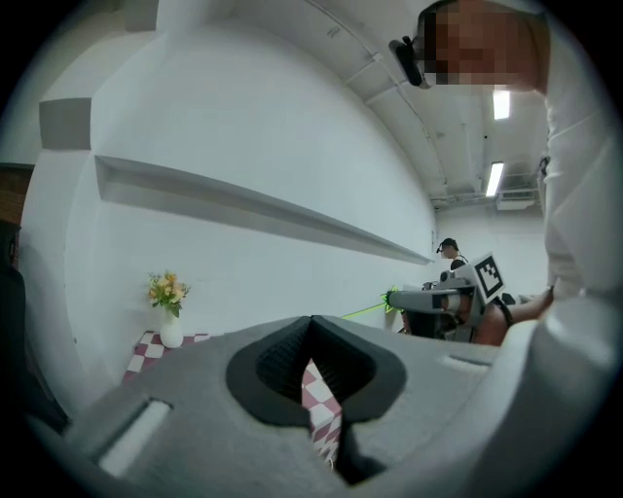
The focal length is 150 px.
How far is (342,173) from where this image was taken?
966 millimetres

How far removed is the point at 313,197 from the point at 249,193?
0.347 m

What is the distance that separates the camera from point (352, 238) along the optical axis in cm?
127.6

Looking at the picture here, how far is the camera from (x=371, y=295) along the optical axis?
1494 mm

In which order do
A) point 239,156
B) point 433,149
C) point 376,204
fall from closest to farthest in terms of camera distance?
point 239,156
point 376,204
point 433,149

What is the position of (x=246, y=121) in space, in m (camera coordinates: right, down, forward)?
(-0.321, -0.624, 0.553)

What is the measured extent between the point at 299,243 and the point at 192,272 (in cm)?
61.9

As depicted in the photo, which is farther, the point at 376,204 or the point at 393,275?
the point at 393,275

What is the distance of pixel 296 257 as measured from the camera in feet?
3.031

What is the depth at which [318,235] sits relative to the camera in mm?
1034

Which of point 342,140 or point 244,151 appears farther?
point 342,140

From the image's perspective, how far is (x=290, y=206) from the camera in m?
0.783

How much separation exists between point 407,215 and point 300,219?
66.95 inches

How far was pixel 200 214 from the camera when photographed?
1.941 feet

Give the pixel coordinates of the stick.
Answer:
(365, 310)

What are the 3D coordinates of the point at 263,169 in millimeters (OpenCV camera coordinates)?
(-229, -367, 622)

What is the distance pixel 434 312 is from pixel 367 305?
4.795 ft

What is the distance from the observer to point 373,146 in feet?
4.275
